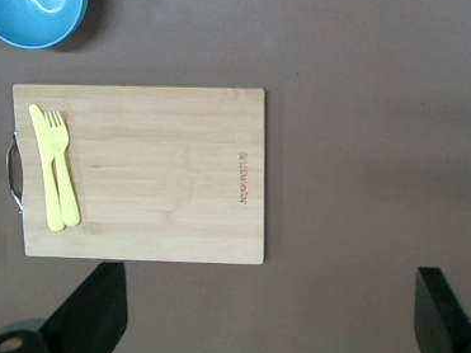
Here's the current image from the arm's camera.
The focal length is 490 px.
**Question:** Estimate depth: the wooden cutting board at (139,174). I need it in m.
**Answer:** about 0.650 metres

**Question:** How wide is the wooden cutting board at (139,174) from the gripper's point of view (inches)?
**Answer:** about 12.8 inches

